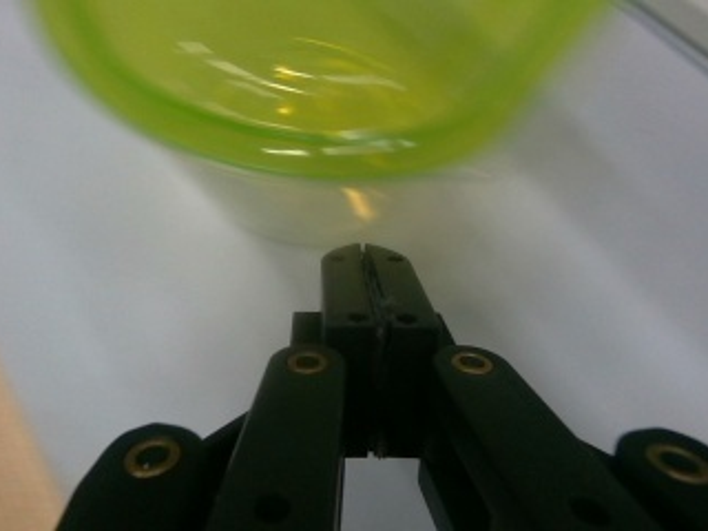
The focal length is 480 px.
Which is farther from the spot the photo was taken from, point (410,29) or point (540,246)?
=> point (410,29)
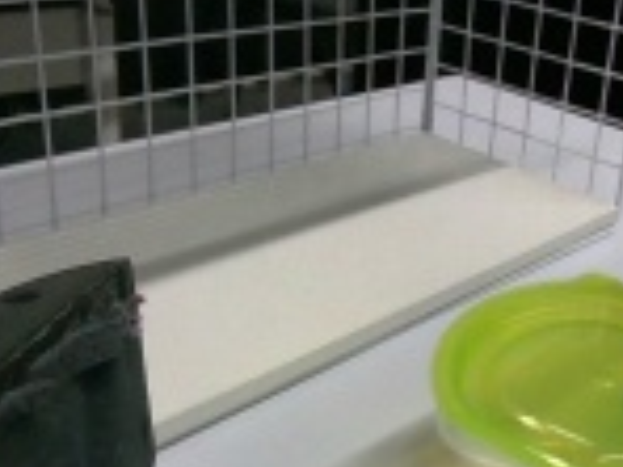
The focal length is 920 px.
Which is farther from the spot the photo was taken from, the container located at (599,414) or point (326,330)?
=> point (326,330)
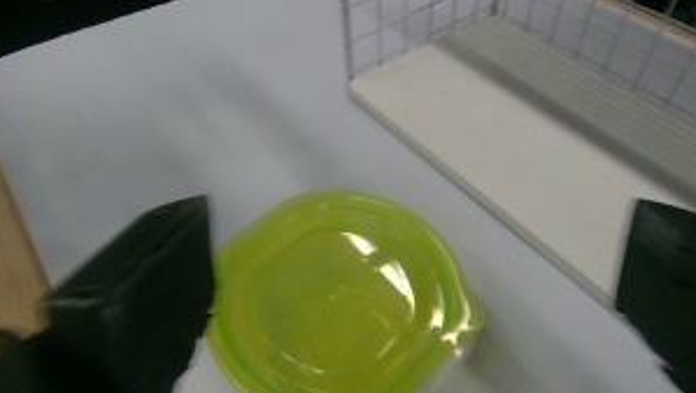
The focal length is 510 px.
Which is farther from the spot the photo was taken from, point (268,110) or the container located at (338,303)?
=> point (268,110)
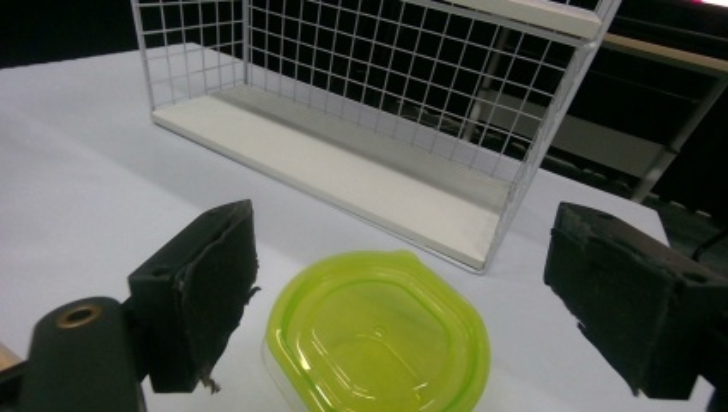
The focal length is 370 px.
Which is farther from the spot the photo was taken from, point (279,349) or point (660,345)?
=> point (279,349)
